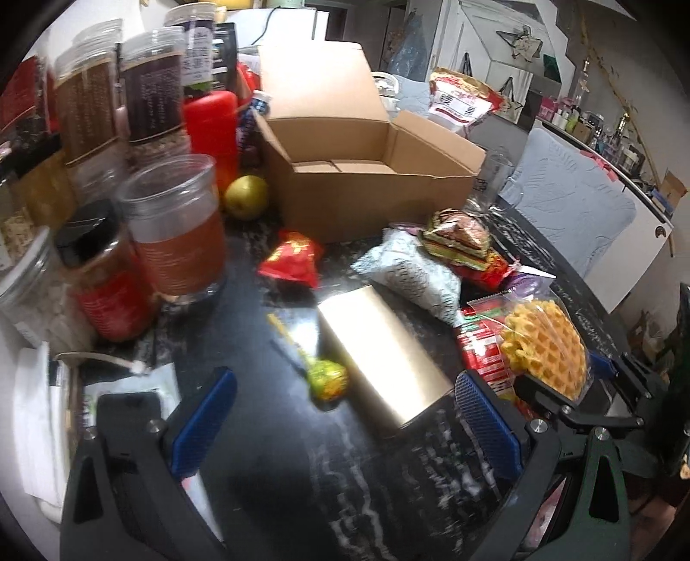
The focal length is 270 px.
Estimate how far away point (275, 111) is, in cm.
34.6
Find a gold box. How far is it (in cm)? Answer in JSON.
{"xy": [384, 354], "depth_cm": 16.4}
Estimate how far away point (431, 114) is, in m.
0.444
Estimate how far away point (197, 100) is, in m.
0.190
